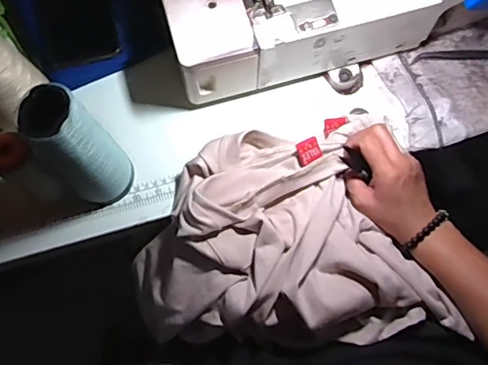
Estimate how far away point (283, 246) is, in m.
0.49
